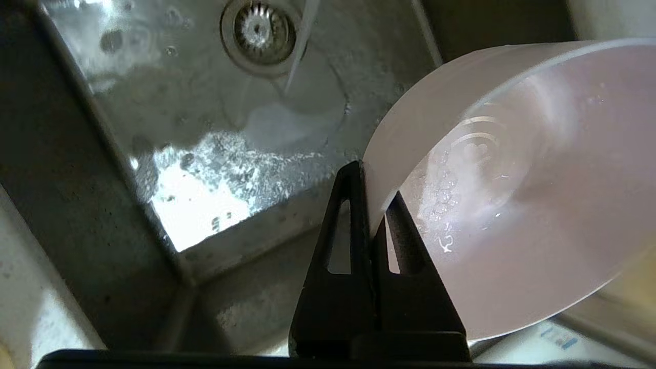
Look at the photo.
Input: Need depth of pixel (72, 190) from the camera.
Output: The camera is separated from pixel (72, 190) by 30.0 cm.
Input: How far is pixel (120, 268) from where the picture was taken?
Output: Pixel (120, 268) has a depth from the camera of 32.0 cm.
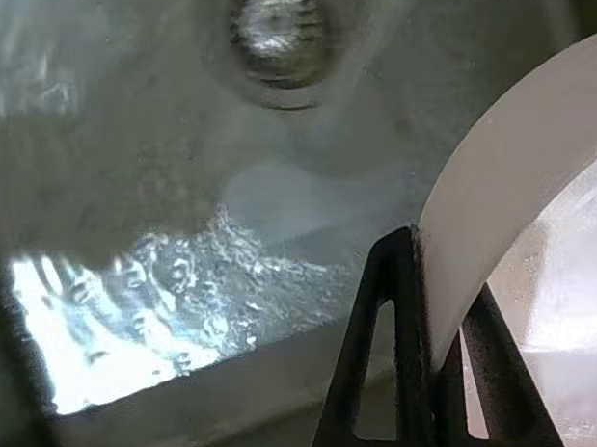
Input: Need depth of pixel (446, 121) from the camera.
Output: The camera is separated from pixel (446, 121) by 50.7 cm.
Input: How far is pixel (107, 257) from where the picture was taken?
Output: Pixel (107, 257) has a depth from the camera of 44.9 cm.
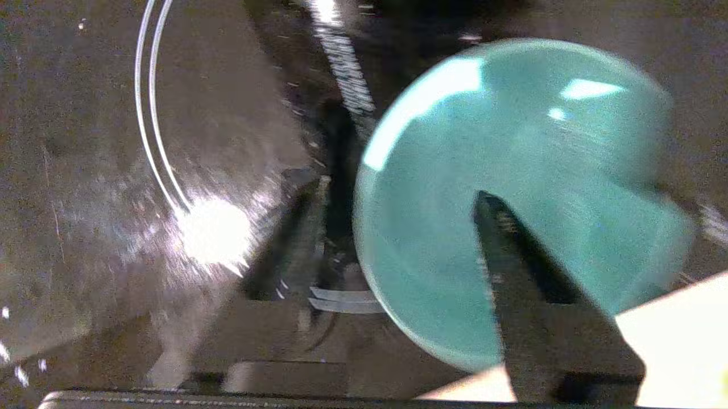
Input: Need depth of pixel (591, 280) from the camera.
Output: The camera is separated from pixel (591, 280) by 16.9 cm.
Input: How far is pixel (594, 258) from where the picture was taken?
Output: Pixel (594, 258) has a depth from the camera of 16.9 cm.
